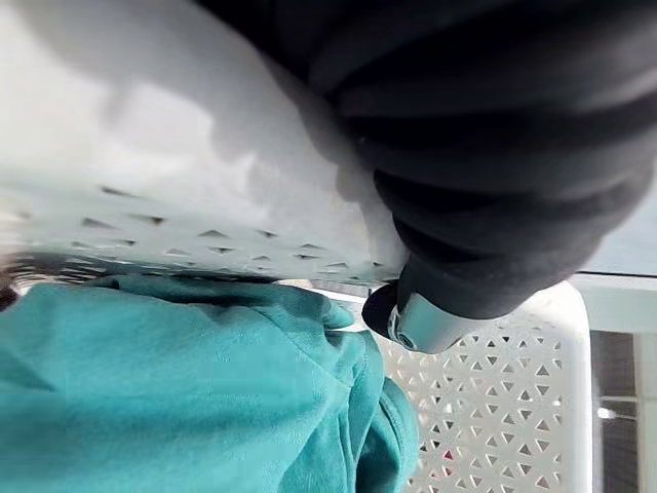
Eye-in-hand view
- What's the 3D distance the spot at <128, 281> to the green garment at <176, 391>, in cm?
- 3.7 cm.
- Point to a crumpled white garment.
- I can't see the crumpled white garment here.
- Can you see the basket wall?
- Yes.
